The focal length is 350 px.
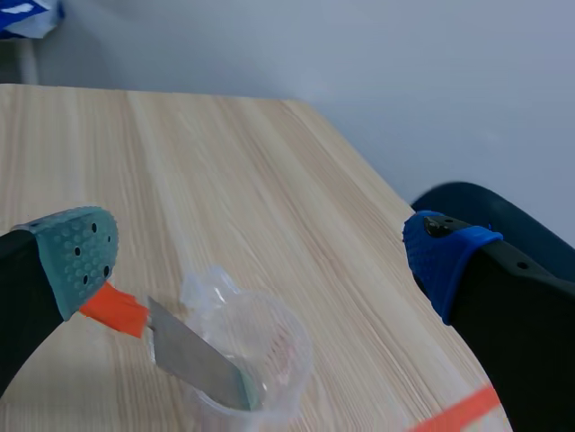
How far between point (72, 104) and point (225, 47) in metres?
0.338

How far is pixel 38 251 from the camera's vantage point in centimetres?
8.4

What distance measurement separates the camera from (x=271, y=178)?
1.801 ft

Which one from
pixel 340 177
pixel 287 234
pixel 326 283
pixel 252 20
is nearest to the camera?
pixel 326 283

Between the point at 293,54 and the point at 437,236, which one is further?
the point at 293,54

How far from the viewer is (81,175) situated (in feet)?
1.457

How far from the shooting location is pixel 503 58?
68.1cm

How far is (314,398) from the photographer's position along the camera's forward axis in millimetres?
314

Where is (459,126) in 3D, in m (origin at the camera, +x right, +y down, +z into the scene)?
(0.370, -0.195, 0.776)

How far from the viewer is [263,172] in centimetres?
55.6

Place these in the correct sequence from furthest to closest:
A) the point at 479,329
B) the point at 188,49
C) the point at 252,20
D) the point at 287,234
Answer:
the point at 188,49, the point at 252,20, the point at 287,234, the point at 479,329

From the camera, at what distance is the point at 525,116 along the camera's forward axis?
2.427 feet

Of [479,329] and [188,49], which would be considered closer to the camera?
[479,329]

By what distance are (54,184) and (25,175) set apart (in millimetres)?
36

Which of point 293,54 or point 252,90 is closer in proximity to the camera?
point 293,54

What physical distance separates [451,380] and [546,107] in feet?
2.114

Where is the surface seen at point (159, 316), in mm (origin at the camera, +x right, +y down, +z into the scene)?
(-78, 59, 204)

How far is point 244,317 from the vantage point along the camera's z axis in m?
0.272

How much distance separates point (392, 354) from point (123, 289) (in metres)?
0.282

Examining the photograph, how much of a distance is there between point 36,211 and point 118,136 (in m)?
0.183

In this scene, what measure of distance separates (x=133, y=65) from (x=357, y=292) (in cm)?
73.5

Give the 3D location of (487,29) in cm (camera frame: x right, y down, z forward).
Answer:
(36.8, -35.0, 65.7)

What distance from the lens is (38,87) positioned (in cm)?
56.4
